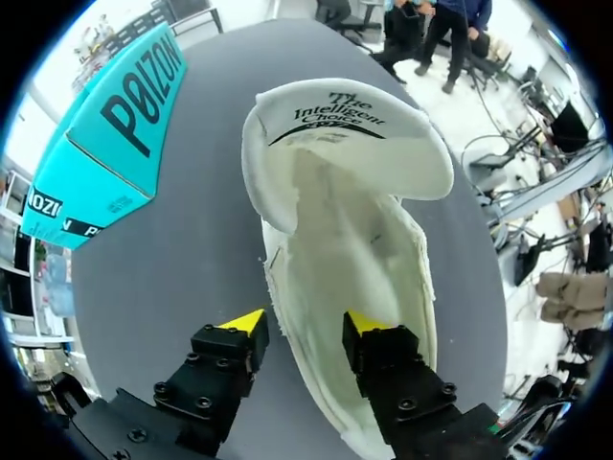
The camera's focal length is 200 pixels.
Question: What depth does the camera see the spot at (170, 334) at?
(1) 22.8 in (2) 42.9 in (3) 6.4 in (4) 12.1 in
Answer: (3)

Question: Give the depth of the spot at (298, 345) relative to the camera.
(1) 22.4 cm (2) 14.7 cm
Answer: (2)

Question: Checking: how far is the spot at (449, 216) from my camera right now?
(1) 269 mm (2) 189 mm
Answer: (2)

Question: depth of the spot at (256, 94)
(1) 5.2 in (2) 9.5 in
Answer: (2)

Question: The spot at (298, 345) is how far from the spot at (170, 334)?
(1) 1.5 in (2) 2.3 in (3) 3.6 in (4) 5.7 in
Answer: (4)

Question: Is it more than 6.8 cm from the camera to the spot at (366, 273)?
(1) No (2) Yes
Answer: (2)

